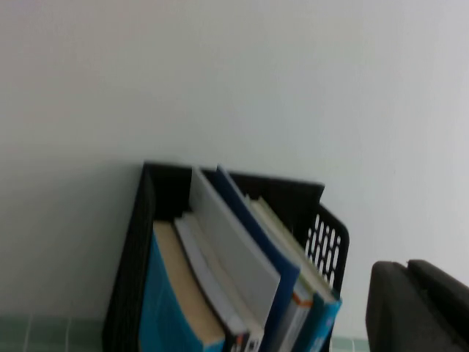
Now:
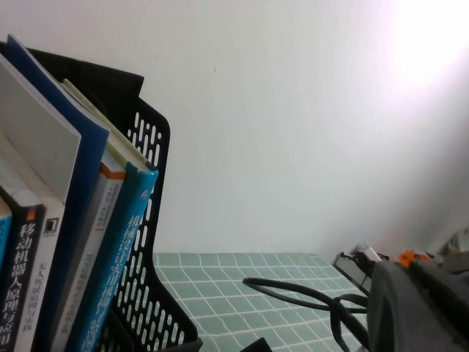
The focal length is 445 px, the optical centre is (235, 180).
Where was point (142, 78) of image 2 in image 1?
[323, 186]
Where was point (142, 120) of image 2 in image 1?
[322, 222]
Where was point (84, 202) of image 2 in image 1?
[277, 322]
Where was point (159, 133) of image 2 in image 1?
[338, 237]
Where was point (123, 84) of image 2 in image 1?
[306, 190]
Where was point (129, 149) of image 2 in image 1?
[315, 277]
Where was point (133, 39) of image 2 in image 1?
[316, 154]
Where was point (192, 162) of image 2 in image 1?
[369, 256]
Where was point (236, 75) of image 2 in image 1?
[416, 175]
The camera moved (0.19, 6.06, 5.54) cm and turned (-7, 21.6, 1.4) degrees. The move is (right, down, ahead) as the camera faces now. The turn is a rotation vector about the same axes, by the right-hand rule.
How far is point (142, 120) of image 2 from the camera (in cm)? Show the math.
Match in image 1: (322, 222)
Lens distortion: small
With the camera's turn undone = (322, 222) rotated by (7, -21.6, -1.4) degrees = (152, 167)
Disparity in y = 167 − 120 = 47 px
Pixels from centre = 167 − 180 = -13 px
Depth = (focal length × move down − pixels from centre × move ahead) / disparity = (445 × 6.06 − (-13) × 5.54) / 47 = (2696.7 − (-72.02)) / 47 = 2768.72 / 47 = 58.9 cm
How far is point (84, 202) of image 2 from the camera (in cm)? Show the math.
Match in image 1: (277, 322)
Lens distortion: small
With the camera's turn undone = (277, 322) rotated by (7, -21.6, -1.4) degrees = (110, 268)
Disparity in y = 268 − 202 = 66 px
Pixels from centre = 268 − 180 = 88 px
Depth = (focal length × move down − pixels from centre × move ahead) / disparity = (445 × 6.06 − 88 × 5.54) / 66 = (2696.7 − 487.52) / 66 = 2209.18 / 66 = 33.5 cm
